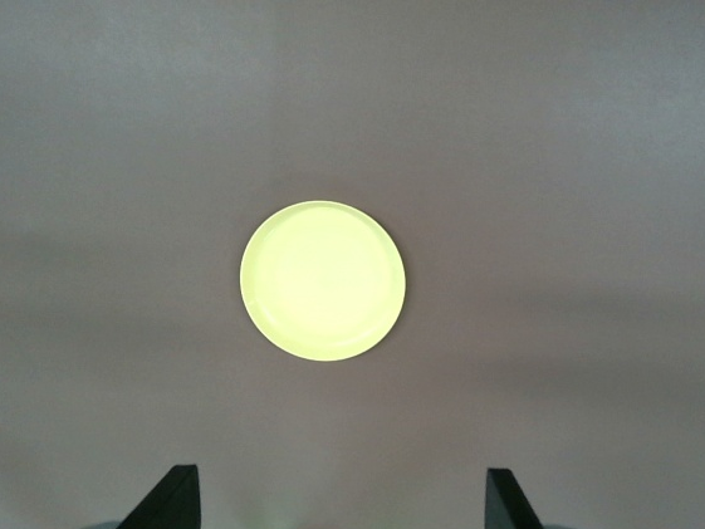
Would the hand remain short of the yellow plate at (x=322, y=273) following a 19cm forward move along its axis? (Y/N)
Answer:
Y
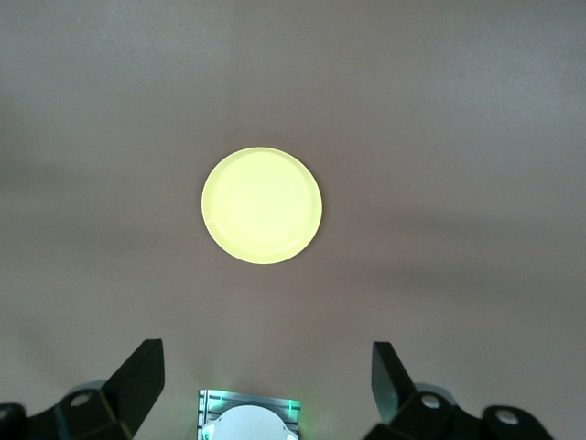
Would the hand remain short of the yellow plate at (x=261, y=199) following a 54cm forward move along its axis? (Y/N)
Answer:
N
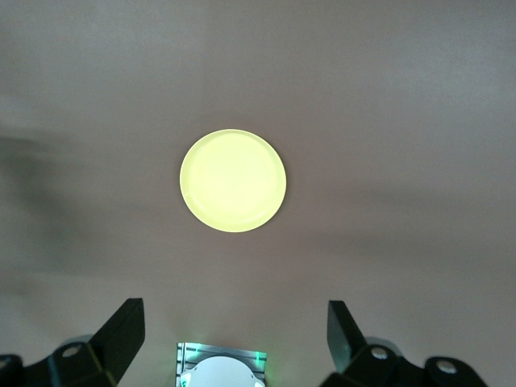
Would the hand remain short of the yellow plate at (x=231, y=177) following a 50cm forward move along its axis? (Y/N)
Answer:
N
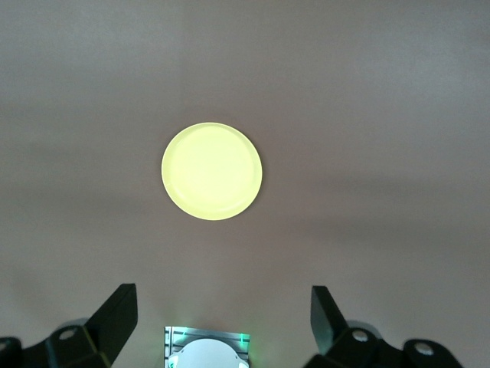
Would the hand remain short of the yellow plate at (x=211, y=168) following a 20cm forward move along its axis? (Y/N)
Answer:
Y
